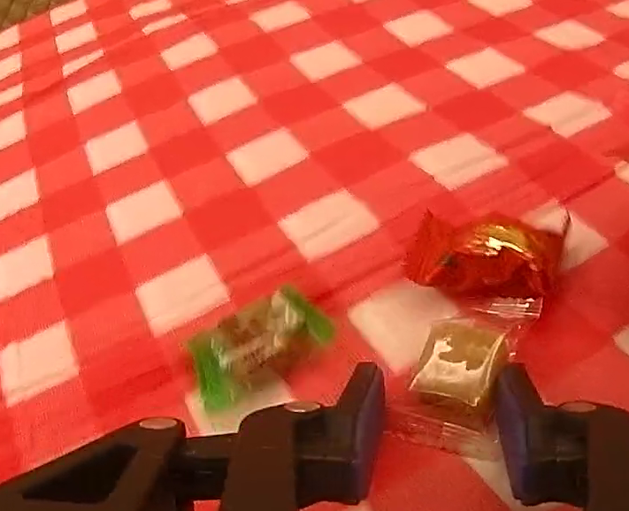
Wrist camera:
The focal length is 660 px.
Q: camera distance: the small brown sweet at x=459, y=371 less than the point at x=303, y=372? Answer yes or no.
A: Yes
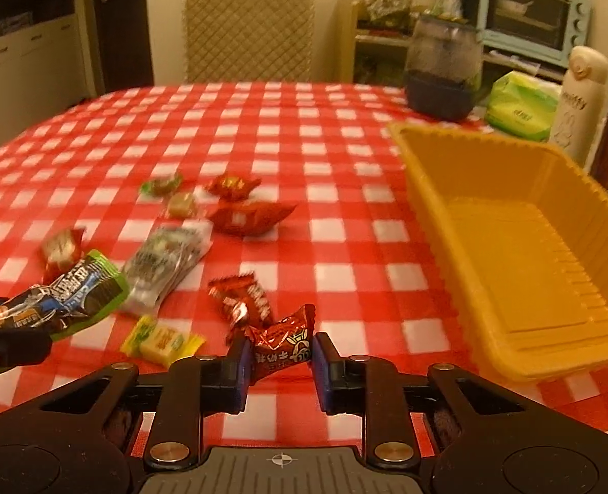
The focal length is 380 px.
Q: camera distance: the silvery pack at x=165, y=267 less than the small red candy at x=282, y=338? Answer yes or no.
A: No
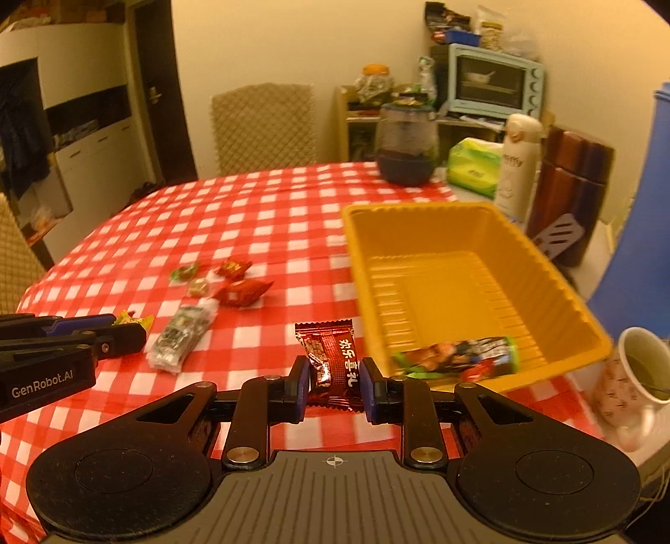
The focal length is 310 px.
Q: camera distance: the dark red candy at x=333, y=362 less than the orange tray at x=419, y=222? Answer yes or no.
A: Yes
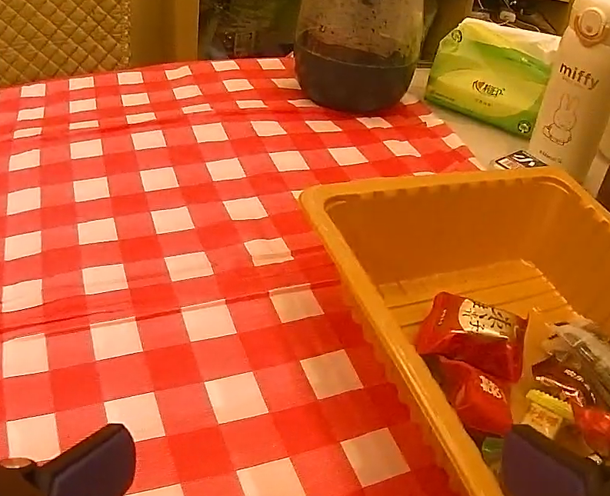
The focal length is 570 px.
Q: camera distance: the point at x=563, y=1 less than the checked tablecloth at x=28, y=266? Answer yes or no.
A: No
